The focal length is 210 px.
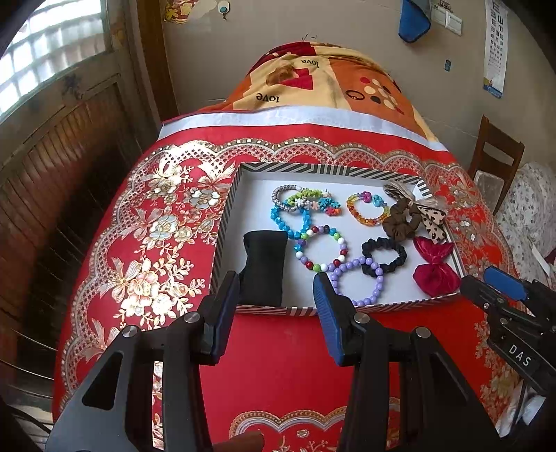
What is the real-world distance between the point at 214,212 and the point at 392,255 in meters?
0.268

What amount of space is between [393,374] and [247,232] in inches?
10.26

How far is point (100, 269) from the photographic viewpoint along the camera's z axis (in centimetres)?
25.0

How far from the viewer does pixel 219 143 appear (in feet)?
1.251

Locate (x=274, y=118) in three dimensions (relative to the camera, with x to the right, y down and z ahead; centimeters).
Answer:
(-0.3, -22.4, 39.8)

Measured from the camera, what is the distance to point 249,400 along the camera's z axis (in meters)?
0.164

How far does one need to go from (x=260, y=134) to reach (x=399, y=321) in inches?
15.21

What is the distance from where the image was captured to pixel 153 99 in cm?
53.4

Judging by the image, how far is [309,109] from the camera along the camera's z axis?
0.391 meters

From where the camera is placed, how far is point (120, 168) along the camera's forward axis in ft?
1.572

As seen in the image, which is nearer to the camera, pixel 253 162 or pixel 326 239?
pixel 326 239

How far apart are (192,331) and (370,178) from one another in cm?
35.4

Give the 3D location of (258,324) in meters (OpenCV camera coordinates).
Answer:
(-0.018, 0.104, 0.217)

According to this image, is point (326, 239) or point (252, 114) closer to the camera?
point (326, 239)

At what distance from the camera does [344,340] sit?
0.226 feet

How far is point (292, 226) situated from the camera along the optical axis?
11.72 inches

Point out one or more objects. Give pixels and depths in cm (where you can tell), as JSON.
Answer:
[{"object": "crimson satin bow", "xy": [434, 269], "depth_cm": 22.5}, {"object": "lilac bead bracelet", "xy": [358, 281]}, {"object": "tray", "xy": [228, 209], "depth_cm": 28.1}, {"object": "leopard-print bow", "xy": [433, 225], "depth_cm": 26.2}, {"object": "turquoise bracelet", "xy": [290, 221]}, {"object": "red tablecloth", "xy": [278, 348], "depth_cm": 20.1}]
